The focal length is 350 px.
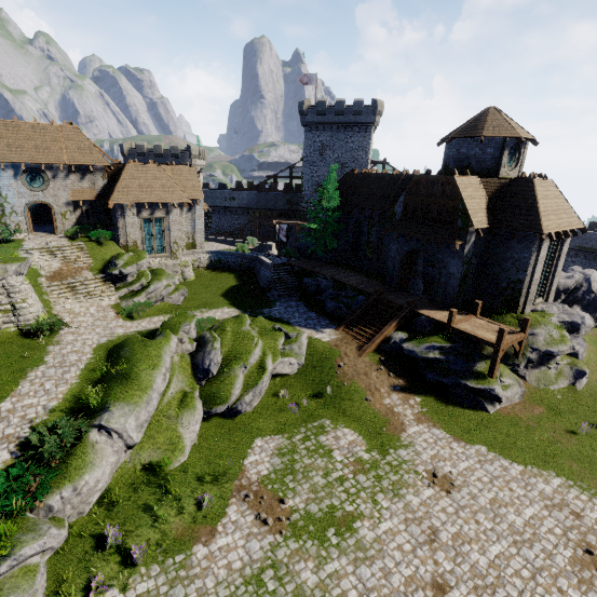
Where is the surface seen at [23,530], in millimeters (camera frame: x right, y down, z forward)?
(-8452, 7079, 10563)

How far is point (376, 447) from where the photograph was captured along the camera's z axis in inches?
706

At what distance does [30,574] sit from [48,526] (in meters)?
1.21

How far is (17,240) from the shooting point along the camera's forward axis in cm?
2690

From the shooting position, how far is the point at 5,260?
1994 centimetres

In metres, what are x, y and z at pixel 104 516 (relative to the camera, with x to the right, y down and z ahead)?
(-7.04, 7.83, 12.58)

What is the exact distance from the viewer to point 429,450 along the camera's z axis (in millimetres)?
18003

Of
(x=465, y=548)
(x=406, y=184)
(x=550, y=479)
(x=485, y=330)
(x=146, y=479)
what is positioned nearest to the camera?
(x=465, y=548)

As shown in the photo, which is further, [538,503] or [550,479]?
[550,479]

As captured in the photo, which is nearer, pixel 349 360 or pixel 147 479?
pixel 147 479

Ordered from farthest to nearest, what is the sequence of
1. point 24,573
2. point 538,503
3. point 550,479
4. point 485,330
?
point 485,330
point 550,479
point 538,503
point 24,573

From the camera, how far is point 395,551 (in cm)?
1331

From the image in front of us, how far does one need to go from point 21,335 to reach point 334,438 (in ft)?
62.2

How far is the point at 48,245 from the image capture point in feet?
86.6

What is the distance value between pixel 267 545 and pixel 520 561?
9086 mm

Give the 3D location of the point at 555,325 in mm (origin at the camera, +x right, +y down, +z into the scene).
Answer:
(17107, 1711, 24200)

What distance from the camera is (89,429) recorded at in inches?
548

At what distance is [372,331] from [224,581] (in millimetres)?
16456

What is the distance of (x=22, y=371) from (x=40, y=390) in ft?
7.08

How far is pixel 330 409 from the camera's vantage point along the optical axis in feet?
66.6

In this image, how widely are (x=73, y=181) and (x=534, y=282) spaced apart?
37.2 metres

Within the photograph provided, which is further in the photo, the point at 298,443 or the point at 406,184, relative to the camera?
the point at 406,184

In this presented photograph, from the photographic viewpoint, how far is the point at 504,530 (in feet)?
47.3
